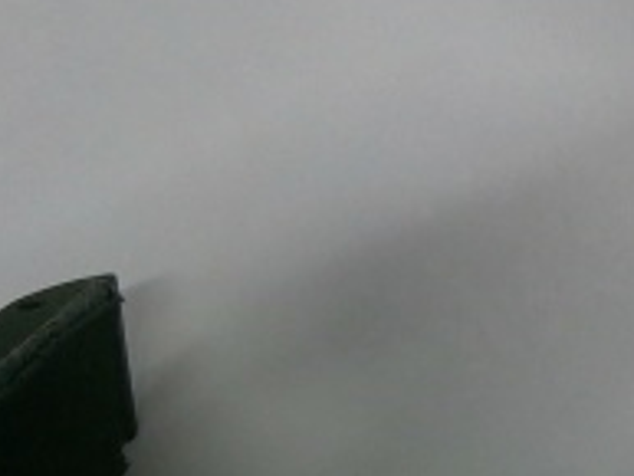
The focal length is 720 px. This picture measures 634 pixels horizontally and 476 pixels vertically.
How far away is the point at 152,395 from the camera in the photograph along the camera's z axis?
0.338ft

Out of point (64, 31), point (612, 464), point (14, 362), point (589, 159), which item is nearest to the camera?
point (14, 362)

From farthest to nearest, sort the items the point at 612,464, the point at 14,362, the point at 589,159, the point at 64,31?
1. the point at 64,31
2. the point at 589,159
3. the point at 612,464
4. the point at 14,362

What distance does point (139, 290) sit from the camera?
0.12 metres

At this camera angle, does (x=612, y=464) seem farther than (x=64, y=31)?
No

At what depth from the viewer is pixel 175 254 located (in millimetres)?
119

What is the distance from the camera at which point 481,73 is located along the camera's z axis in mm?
126

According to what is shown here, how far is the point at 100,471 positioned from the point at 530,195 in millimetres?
75

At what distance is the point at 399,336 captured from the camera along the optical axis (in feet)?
0.35

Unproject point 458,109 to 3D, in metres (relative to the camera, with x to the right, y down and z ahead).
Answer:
(0.025, -0.022, 0.123)

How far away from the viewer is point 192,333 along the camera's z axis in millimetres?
113

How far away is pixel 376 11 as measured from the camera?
13.5 cm

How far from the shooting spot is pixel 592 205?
112 millimetres

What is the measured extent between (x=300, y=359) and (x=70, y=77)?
2.73 inches

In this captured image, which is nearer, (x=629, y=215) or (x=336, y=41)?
(x=629, y=215)

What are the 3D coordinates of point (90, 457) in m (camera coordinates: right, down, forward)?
(-0.024, 0.024, 0.081)

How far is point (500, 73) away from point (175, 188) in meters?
0.06

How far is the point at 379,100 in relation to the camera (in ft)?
0.41

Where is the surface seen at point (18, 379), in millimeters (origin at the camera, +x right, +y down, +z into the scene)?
(-27, 13, 70)

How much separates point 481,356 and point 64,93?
88mm

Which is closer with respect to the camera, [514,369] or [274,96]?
[514,369]
